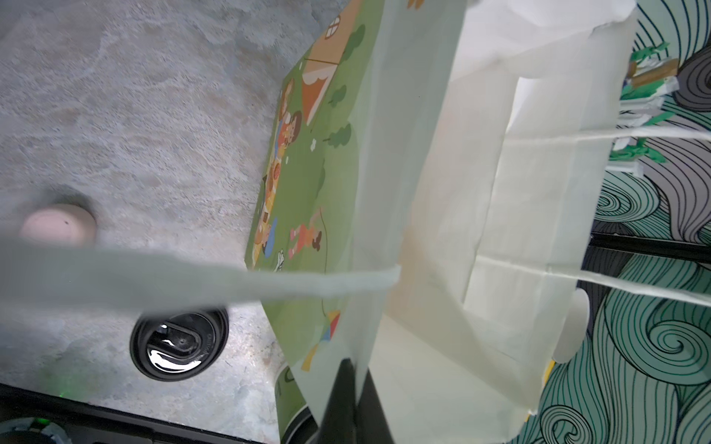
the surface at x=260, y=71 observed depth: 28.9 centimetres.
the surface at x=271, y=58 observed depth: 29.2 centimetres.
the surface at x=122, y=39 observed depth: 23.4 centimetres.
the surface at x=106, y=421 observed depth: 26.0 centimetres.
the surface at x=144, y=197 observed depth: 25.4 centimetres.
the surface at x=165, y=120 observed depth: 25.5 centimetres.
